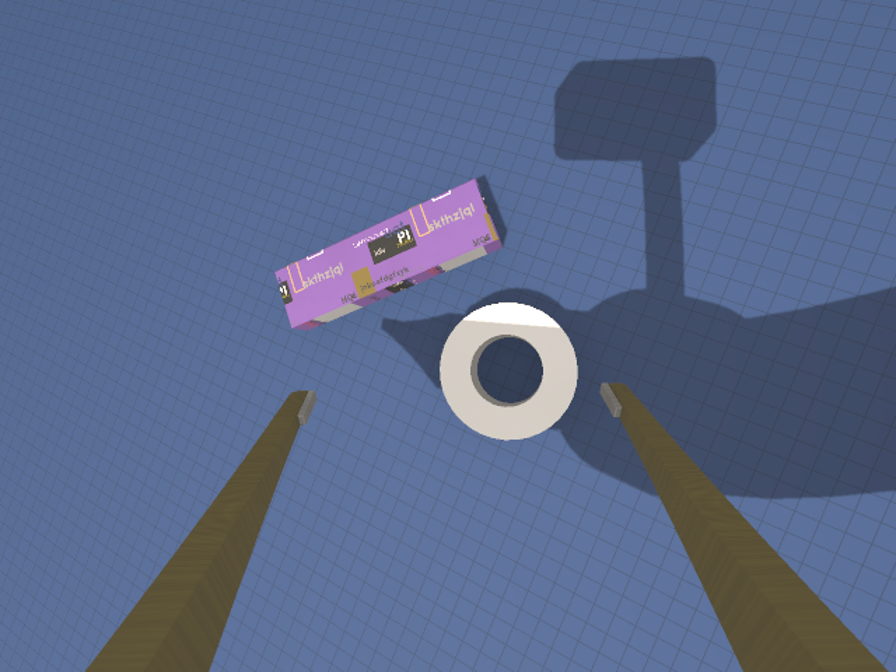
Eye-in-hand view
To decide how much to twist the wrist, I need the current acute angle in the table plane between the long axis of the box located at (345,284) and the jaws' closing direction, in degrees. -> 19
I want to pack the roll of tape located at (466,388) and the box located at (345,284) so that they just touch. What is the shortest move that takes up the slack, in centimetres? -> 3
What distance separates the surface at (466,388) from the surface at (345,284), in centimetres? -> 8
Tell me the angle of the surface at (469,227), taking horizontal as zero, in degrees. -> 0
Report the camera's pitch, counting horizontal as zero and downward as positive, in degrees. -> 76
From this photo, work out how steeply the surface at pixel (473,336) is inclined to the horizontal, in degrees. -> 1
